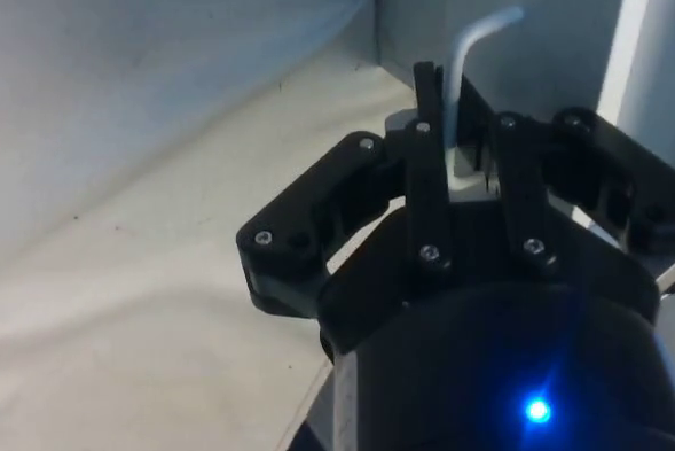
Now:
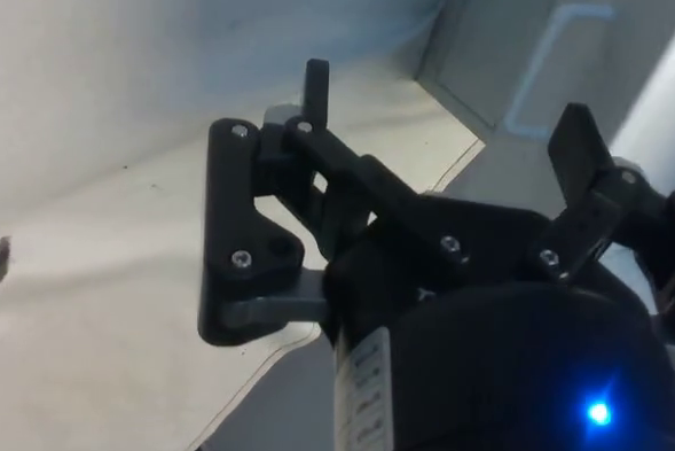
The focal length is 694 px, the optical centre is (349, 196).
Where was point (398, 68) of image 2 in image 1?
[353, 57]
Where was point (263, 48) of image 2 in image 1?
[180, 73]
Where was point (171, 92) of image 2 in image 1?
[95, 136]
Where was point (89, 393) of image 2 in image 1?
[134, 429]
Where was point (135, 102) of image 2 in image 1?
[61, 153]
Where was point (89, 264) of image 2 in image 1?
[79, 312]
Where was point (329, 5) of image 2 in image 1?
[239, 13]
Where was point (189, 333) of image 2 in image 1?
[219, 358]
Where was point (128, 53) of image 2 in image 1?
[33, 109]
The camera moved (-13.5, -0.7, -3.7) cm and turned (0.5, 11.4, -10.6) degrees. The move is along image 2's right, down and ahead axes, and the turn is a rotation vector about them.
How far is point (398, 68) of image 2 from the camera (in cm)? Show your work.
Same point in image 1: (353, 57)
Lens distortion: small
With the camera's turn undone = (353, 57) rotated by (-0.5, -11.4, 10.6) degrees = (240, 51)
Shift in x = 240 - 398 = -158 px
Pixels from centre = 240 - 349 = -109 px
Depth = (focal length * move right - pixels from centre * move ahead) / shift = (694 * (-13.5) - (-109) * (-3.7)) / (-158) = (-9369 - 403.3) / (-158) = -9772.3 / (-158) = 61.8 cm
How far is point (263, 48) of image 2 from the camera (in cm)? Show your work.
Same point in image 1: (180, 73)
Lens distortion: small
With the camera's turn undone = (180, 73) rotated by (-0.5, -11.4, 10.6) degrees = (53, 27)
Shift in x = 53 - 263 = -210 px
Pixels from centre = 53 - 349 = -296 px
Depth = (focal length * move right - pixels from centre * move ahead) / shift = (694 * (-13.5) - (-296) * (-3.7)) / (-210) = (-9369 - 1095.2) / (-210) = -10464.2 / (-210) = 49.8 cm
